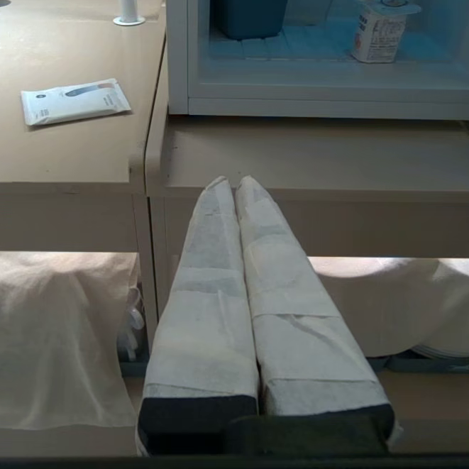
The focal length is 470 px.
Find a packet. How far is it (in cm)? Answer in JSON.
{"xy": [62, 104], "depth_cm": 56.1}
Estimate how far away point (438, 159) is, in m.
0.49
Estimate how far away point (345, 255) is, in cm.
51.8
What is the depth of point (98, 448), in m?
0.85
